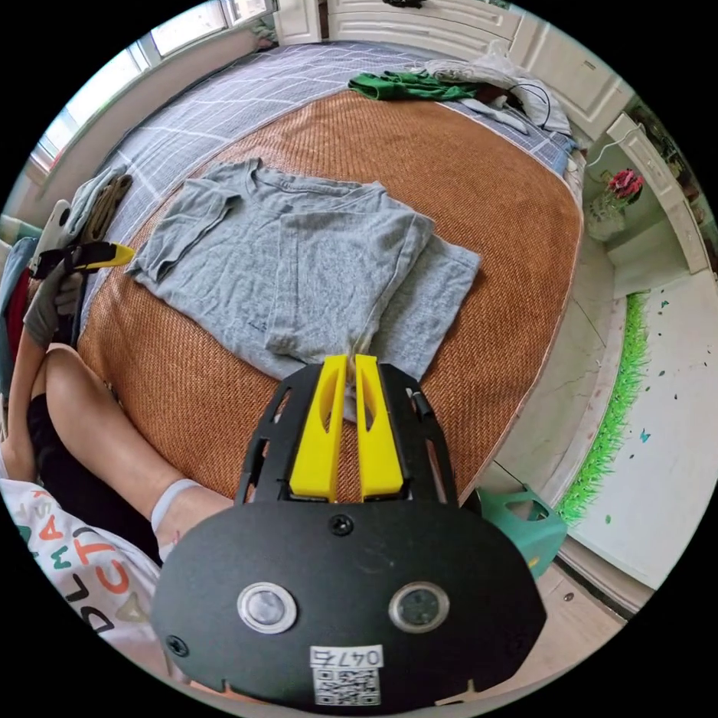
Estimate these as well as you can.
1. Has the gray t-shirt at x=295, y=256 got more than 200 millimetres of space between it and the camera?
yes
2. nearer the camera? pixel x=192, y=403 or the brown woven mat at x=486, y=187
Pixel x=192, y=403, it seems.
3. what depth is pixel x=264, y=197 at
About 261 millimetres.
